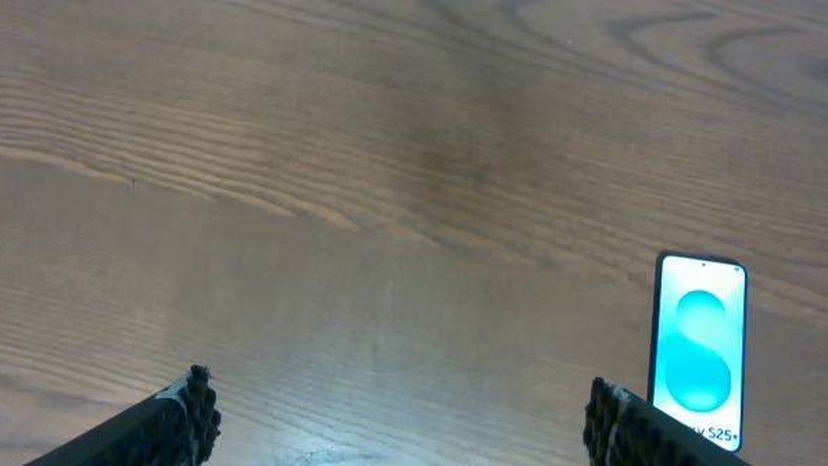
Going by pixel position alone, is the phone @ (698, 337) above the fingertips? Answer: Yes.
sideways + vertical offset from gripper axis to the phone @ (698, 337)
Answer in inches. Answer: You'd move 9.8 inches right and 6.3 inches down.
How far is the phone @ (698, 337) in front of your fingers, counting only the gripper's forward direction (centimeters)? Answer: 23.6 centimeters forward.
